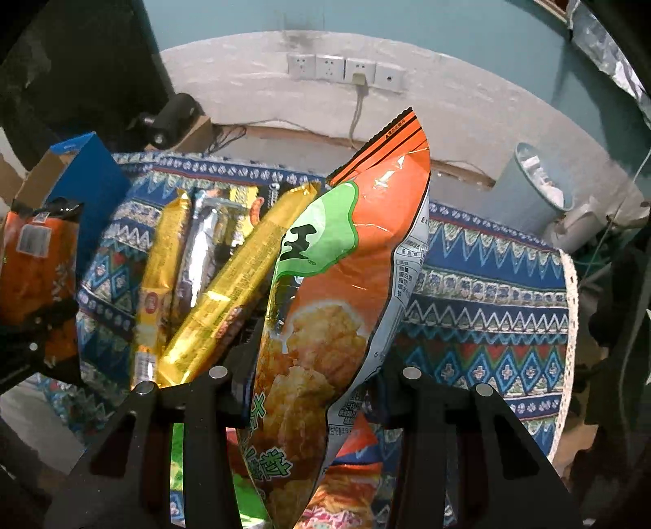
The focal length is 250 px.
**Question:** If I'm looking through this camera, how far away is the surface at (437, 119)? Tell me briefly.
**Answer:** The depth is 61.0 cm.

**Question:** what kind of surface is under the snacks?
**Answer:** They're on a blue patterned cloth with zigzags and diamonds.

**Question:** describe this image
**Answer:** A black gripper holds up an orange snack bag with a green patch, above a blue patterned cloth with yellow packets and other snacks on it.

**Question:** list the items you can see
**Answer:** snack packets, patterned cloth, blue box, bin, wall sockets, black gripper

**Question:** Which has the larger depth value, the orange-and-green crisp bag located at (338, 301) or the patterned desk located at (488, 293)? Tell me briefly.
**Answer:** The patterned desk, I'd say.

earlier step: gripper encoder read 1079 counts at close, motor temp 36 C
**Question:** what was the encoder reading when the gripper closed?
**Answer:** 1079 counts

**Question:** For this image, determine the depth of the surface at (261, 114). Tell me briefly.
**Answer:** 78.0 cm.

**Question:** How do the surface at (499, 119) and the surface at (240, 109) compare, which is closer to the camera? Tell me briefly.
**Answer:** The nearer one is the surface at (499, 119).

